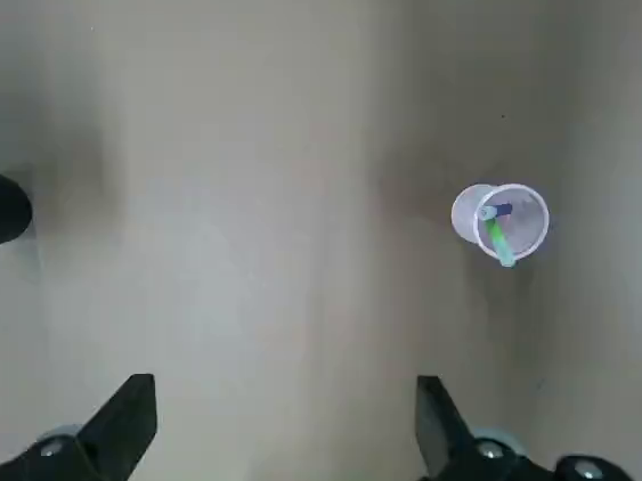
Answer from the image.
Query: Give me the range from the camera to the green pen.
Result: 53.3cm
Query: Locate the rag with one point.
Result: No rag visible
